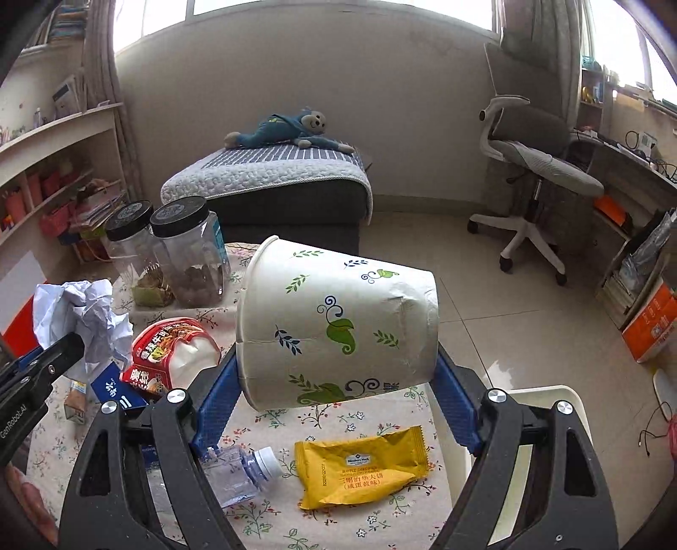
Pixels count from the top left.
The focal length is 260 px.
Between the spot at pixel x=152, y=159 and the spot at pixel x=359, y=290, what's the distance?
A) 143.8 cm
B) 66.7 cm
A) 143.8 cm
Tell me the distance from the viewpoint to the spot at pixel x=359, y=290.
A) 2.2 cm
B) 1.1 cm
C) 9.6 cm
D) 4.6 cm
C) 9.6 cm
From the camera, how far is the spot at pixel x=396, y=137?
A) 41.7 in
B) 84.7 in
A) 41.7 in
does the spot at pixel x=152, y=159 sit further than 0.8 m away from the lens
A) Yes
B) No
A) Yes
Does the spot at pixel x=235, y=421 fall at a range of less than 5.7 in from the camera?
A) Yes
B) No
B) No
